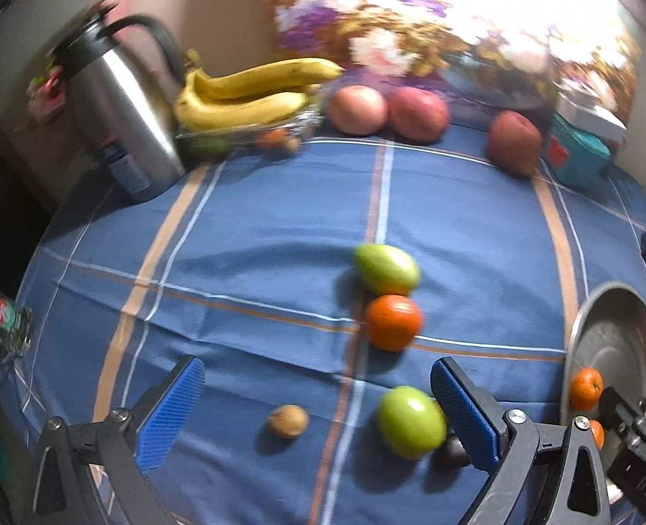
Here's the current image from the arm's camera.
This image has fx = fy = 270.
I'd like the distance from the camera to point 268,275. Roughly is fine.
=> 23 centimeters.
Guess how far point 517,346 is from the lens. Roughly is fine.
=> 17 centimeters.
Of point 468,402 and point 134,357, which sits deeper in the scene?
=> Point 134,357.
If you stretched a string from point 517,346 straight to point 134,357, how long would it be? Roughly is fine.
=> 34 centimeters.
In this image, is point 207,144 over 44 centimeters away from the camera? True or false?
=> False.
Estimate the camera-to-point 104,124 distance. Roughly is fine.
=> 21 centimeters.
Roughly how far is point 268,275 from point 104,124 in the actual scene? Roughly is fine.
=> 27 centimeters.
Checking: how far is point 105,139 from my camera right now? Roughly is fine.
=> 22 centimeters.
